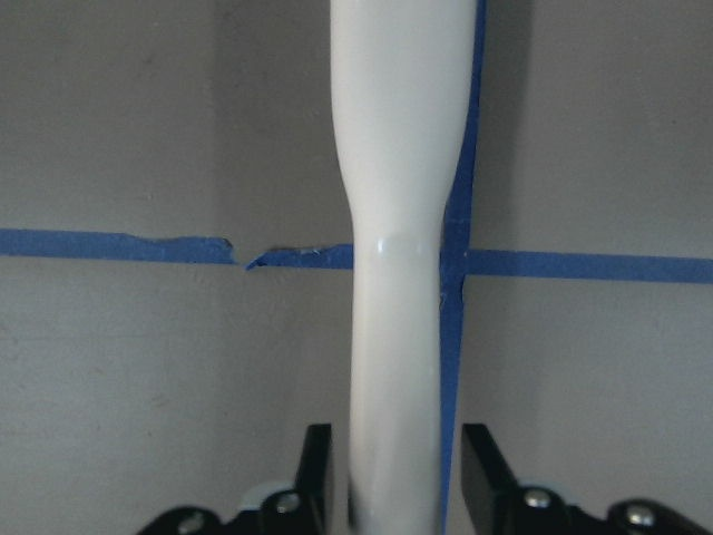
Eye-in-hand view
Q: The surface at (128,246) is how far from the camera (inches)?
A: 7.4 inches
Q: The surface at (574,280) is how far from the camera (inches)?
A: 7.8 inches
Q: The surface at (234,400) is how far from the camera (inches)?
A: 7.8 inches
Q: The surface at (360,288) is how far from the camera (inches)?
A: 5.7 inches
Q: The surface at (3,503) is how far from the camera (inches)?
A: 7.9 inches
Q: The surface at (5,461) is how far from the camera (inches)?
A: 7.8 inches
